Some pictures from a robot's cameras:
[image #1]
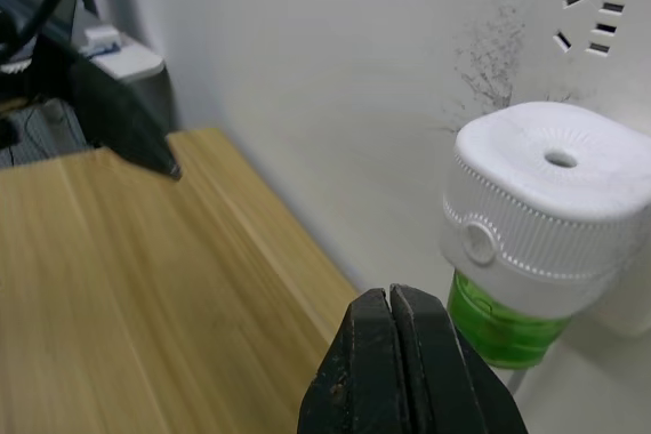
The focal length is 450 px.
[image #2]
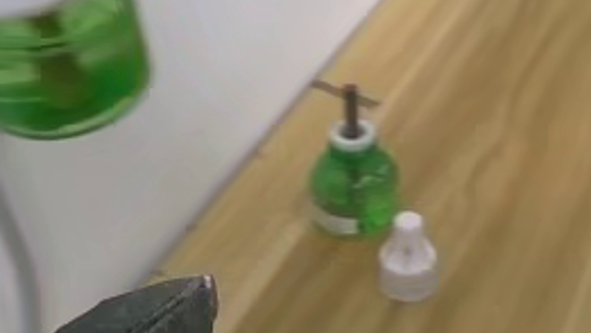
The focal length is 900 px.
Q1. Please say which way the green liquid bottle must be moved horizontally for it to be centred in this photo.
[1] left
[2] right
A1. [2]

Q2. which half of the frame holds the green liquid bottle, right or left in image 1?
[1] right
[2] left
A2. [1]

